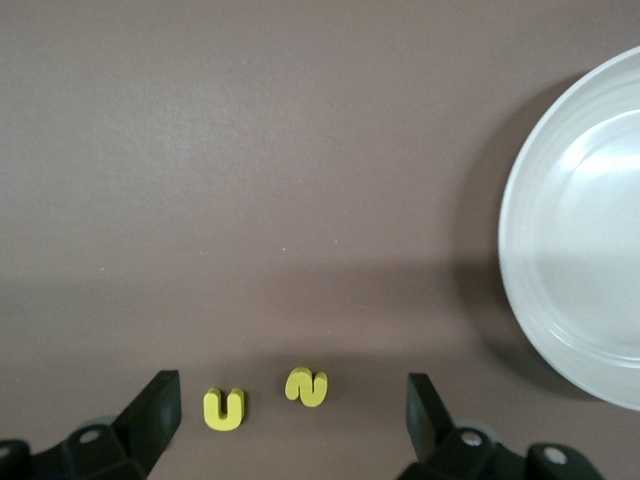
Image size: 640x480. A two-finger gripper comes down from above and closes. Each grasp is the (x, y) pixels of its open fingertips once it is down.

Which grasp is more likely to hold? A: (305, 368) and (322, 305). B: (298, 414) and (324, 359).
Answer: B

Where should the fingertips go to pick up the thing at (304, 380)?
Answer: [[296, 414], [316, 354]]

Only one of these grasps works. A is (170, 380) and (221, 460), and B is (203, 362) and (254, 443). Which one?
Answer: B

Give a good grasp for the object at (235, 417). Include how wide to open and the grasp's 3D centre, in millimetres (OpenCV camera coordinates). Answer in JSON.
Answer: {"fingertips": [[189, 406], [262, 407]], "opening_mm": 46, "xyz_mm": [-60, 103, 239]}

